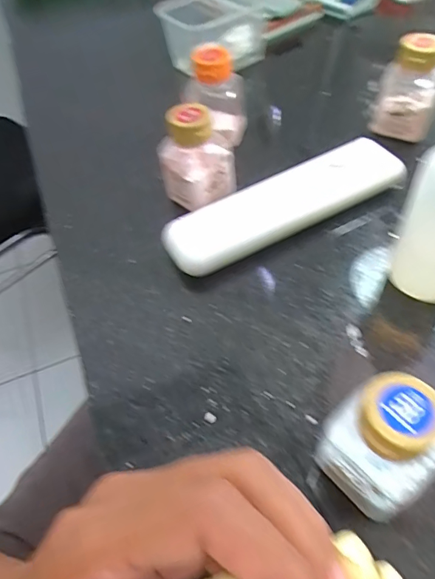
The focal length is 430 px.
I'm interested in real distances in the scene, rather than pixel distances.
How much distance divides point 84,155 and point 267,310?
0.886 metres

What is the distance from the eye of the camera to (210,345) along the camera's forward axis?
0.265m

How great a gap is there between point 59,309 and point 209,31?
759 mm

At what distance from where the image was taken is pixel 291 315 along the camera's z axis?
0.895 ft

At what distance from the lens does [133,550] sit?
0.113 metres

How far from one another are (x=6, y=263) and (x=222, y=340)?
77.6 cm

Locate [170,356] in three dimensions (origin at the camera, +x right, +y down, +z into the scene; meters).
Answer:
(-0.029, 0.041, 0.263)

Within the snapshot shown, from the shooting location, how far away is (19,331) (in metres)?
1.022

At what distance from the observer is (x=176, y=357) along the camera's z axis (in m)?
0.263

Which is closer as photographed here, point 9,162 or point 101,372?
point 101,372

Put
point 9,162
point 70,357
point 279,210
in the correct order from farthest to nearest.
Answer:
point 70,357
point 9,162
point 279,210

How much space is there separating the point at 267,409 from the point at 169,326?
0.081 metres

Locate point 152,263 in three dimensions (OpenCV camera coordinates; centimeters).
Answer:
(-4.6, -1.8, 30.7)

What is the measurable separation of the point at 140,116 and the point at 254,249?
76.8 centimetres

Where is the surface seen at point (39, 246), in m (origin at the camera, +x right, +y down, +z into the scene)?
(-0.382, -0.093, 0.918)

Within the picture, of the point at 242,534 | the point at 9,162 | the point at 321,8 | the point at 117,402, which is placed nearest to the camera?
the point at 242,534

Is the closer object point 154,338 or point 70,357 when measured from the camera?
point 154,338

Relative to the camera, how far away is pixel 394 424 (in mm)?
156

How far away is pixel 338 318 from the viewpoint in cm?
26.8

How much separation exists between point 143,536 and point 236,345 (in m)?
0.156

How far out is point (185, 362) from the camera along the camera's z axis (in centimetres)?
26.1

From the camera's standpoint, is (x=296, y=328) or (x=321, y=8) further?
(x=321, y=8)

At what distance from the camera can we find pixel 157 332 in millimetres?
272
